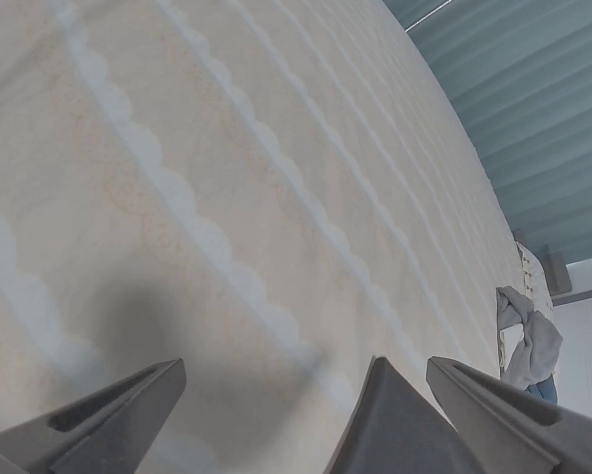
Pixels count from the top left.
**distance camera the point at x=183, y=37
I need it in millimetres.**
146 mm

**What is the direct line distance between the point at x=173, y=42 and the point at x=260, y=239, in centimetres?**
14.0 cm

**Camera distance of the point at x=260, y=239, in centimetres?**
14.5 cm

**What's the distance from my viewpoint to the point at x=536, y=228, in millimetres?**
1296 mm

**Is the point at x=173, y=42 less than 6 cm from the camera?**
No

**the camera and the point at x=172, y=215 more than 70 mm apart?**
Yes

